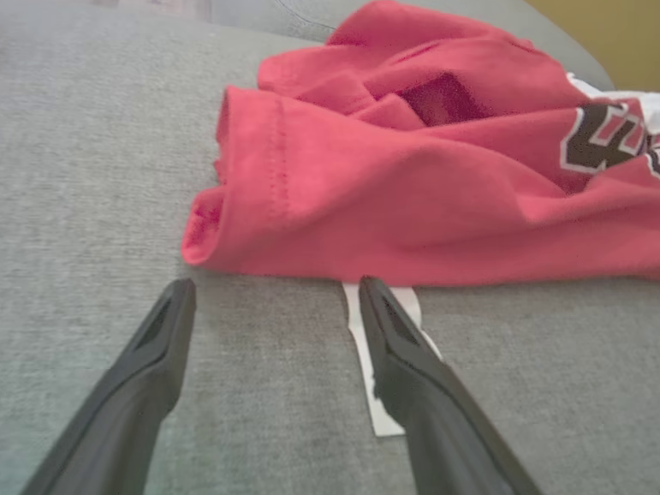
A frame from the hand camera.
the spot at pixel (520,292) distance from viewpoint: 17.2cm
the spot at pixel (579,432) distance to camera: 14.0cm
the spot at pixel (524,234) → the spot at pixel (431,73) length: 7.1cm
